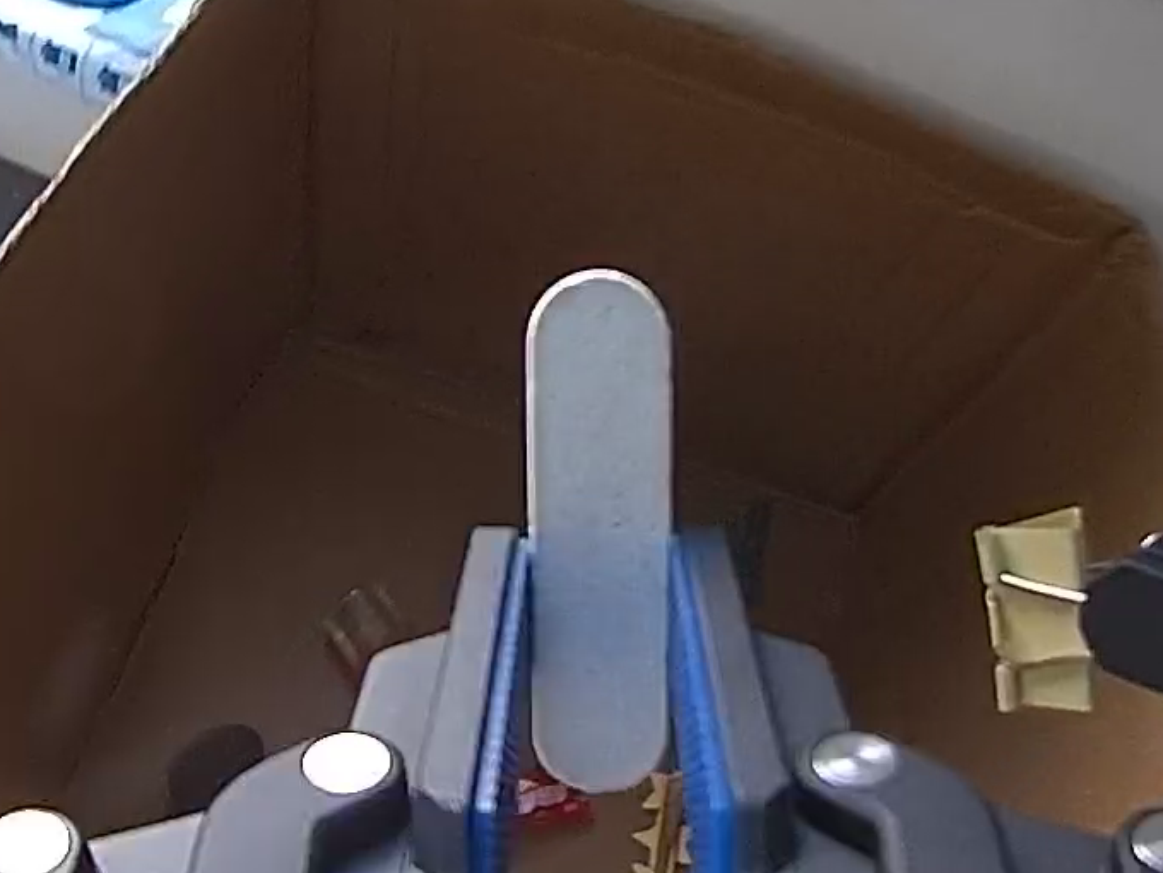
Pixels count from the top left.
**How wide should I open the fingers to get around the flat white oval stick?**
1.6 centimeters

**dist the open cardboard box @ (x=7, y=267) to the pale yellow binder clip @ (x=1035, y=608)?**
20.6 centimeters

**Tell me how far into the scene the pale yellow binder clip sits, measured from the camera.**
15.2 centimeters

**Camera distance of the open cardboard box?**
19.7 centimeters

